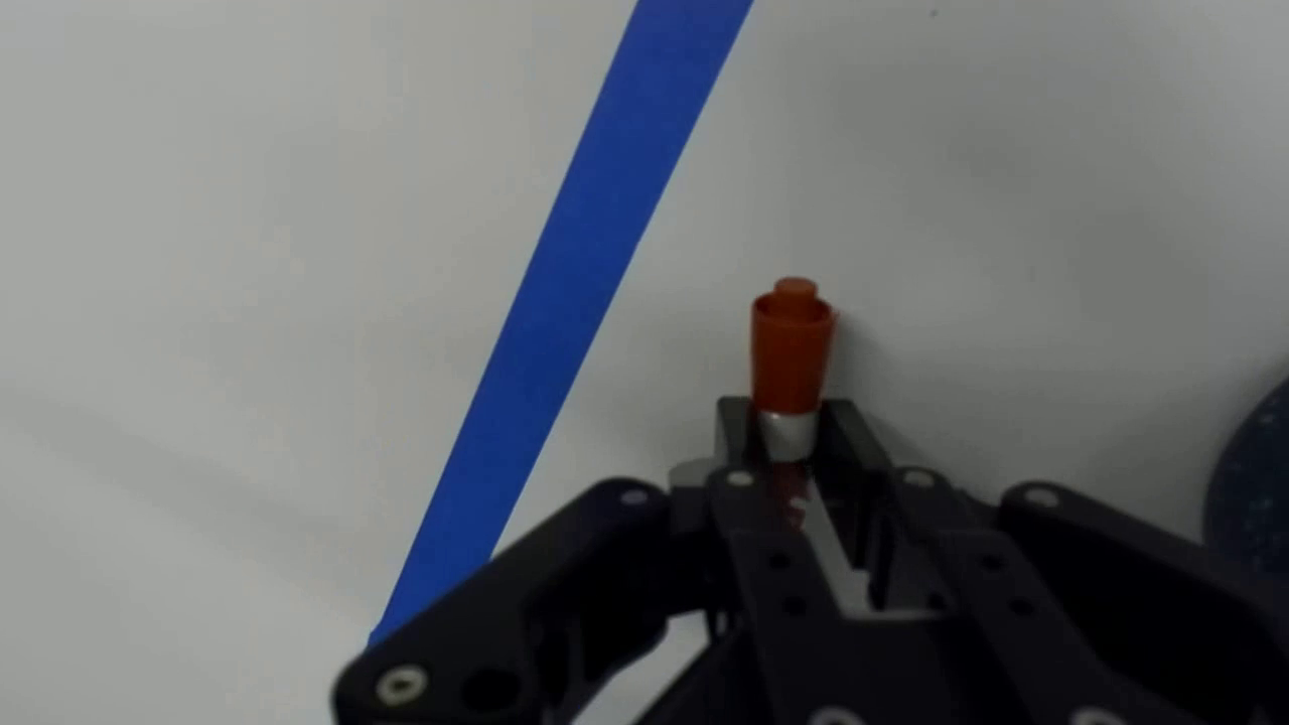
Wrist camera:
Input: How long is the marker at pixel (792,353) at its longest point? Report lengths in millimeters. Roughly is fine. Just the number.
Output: 40
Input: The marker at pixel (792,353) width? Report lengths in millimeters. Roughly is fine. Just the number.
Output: 15
